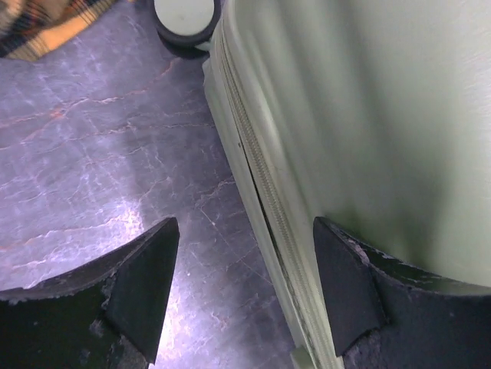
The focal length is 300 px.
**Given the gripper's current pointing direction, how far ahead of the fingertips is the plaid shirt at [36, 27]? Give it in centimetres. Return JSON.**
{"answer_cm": 15.9}

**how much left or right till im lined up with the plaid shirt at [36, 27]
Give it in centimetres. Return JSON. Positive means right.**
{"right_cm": -16.1}

